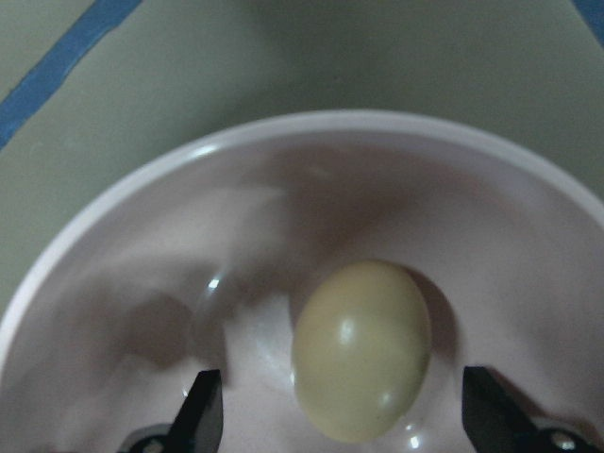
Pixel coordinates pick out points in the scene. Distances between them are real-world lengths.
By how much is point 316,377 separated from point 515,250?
77 millimetres

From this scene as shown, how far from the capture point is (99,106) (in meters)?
0.145

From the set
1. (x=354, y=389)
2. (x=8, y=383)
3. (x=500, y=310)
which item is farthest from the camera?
(x=500, y=310)

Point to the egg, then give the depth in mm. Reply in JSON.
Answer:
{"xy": [360, 349], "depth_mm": 124}

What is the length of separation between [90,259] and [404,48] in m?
0.120

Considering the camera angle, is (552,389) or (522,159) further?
(522,159)

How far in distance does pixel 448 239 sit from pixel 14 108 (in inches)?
5.95

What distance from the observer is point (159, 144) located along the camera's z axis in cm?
14.8

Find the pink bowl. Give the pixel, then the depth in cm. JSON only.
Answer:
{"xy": [142, 198], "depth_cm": 13.6}

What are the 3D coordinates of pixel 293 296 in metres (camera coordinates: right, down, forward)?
(-0.004, 0.025, 0.156)

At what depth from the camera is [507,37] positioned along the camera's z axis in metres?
0.143

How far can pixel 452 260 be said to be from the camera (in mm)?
150

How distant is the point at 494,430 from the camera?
4.81 inches

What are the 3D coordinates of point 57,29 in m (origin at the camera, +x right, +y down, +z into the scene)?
(-0.079, -0.063, 0.139)

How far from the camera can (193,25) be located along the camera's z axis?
0.459 feet

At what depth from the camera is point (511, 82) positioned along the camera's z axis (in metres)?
0.147

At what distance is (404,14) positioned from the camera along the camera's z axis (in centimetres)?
14.1

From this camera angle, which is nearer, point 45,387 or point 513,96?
point 45,387

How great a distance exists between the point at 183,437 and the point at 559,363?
0.110 metres
